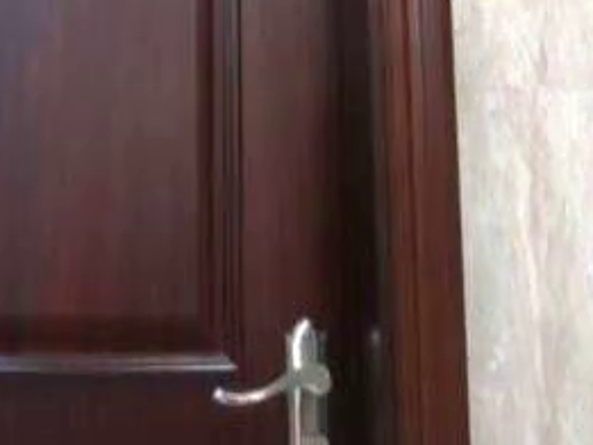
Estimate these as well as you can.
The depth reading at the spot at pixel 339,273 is 783 millimeters.
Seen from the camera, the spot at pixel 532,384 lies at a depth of 718 millimeters.
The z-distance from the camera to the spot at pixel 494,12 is 764 millimeters.
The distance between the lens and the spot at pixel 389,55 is 730 millimeters.
